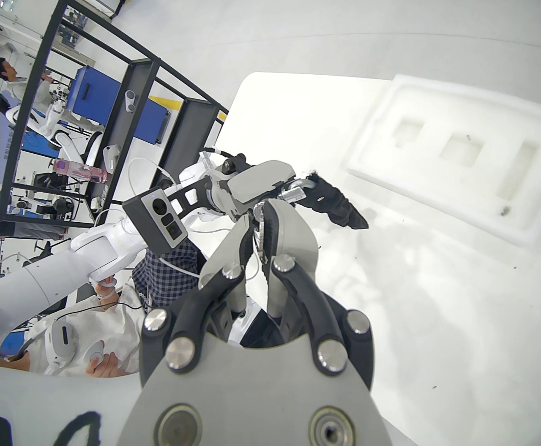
Operator: The spot at <290, 156> and the spot at <140, 22>: which one is nearer to the camera?
Robot: The spot at <290, 156>.
Operator: The spot at <301, 302> and the spot at <181, 36>: how much farther off is the second one? [centimeters] Write numbers in words.
Robot: Two hundred seventeen centimetres.
Operator: the depth at the spot at <147, 94>? [centimeters] Write numbers in words.
Robot: Eighty-one centimetres.
Operator: For my depth test, please say which of the spot at <399, 16> and the spot at <197, 203> is the farther object.
Robot: The spot at <399, 16>.
Operator: In the actual world, the spot at <197, 203> is how far from the spot at <140, 22>? [centimeters] Write numbers in words.
Robot: Four hundred eighty-two centimetres.
Operator: what's the real distance the spot at <301, 302> to the spot at <181, 36>
[centimeters] Write numbers in words.
Robot: Three hundred nineteen centimetres.
Operator: The spot at <290, 156> and the spot at <147, 94>: distance? [centimeters] Write numbers in words.
Robot: Seventy-one centimetres.
